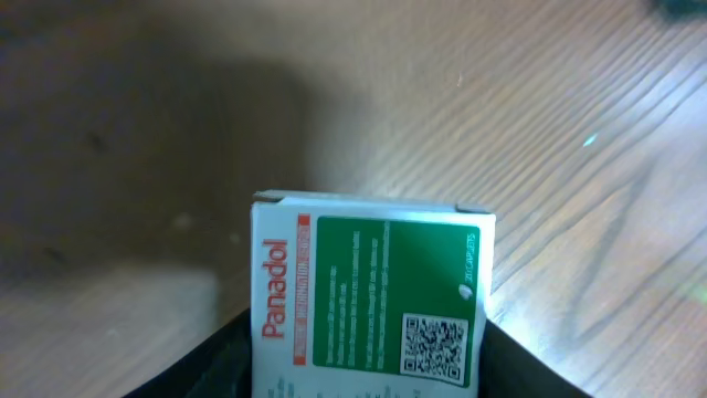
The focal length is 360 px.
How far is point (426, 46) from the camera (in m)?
0.141
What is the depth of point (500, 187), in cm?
16.1
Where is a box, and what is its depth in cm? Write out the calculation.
Pixel: (371, 265)
Endpoints: (252, 293), (487, 297)
Apparent span = sqrt((487 - 252)^2 + (297 - 293)^2) = 235 px
True span ≈ 4.7 cm
Distance from the camera = focal length * true span / apparent span = 360 * 4.7 / 235 = 7.2 cm
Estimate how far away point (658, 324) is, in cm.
21.0
